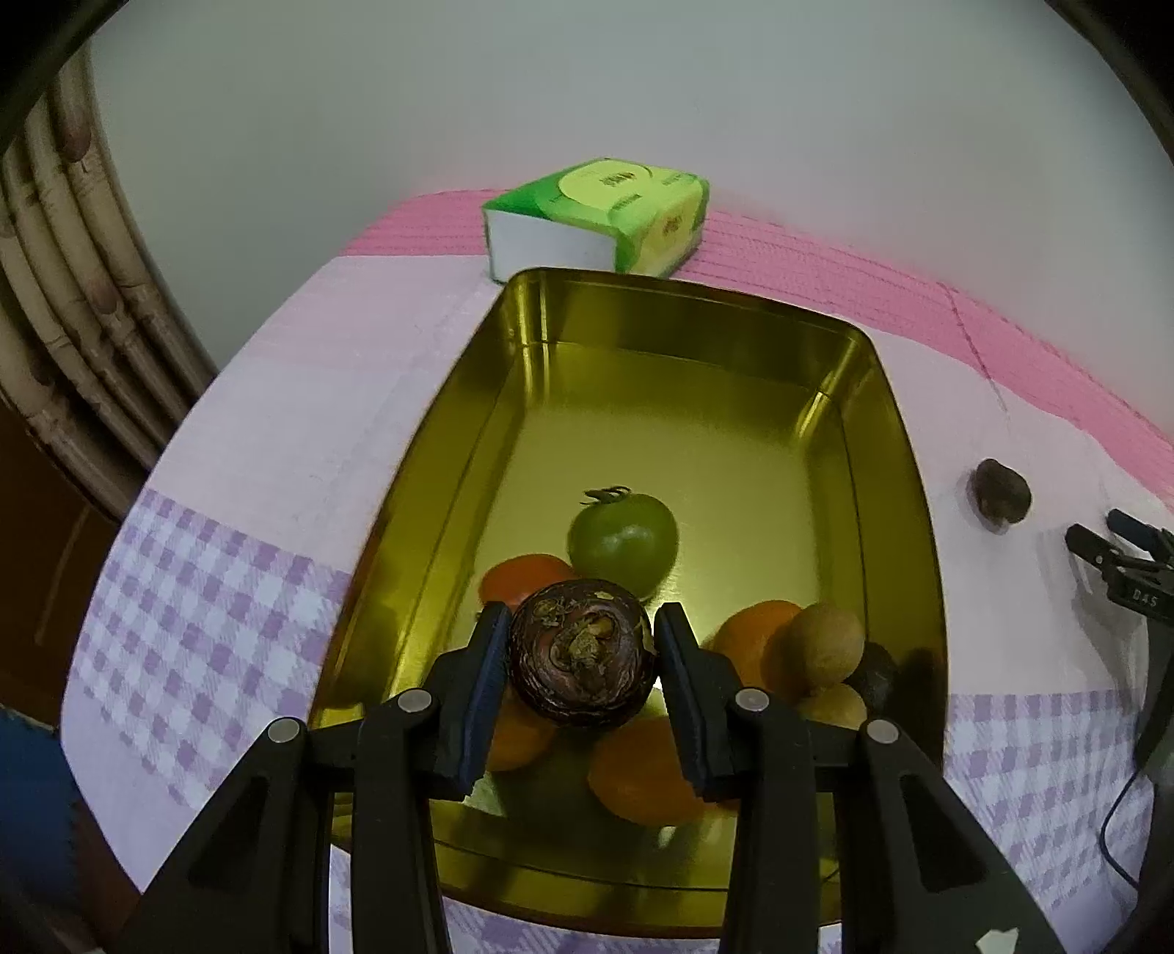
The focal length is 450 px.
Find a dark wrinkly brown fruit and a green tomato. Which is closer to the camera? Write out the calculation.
Dark wrinkly brown fruit: at (580, 637), depth ≈ 10.0 cm
Green tomato: at (621, 538), depth ≈ 14.1 cm
Depths: 10.0 < 14.1
Closer: dark wrinkly brown fruit
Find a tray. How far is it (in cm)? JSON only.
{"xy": [756, 415], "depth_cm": 20.8}
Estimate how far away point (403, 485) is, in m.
0.133
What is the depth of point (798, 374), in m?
0.212
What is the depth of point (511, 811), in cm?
12.1
